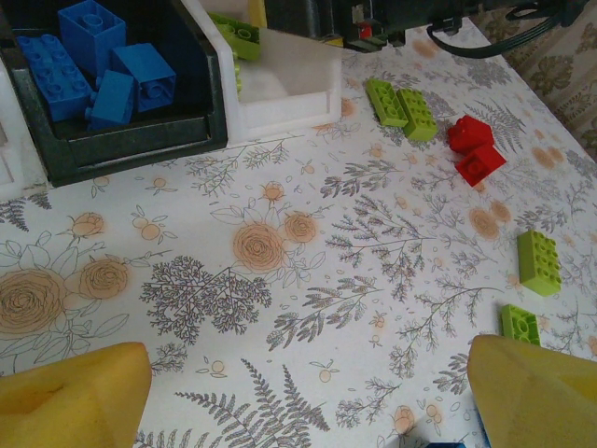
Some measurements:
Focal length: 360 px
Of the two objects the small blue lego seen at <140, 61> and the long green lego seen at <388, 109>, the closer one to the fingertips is the small blue lego.
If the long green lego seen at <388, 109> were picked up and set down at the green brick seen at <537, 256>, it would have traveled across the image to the right.
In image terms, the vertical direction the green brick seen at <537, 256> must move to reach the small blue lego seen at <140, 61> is up.
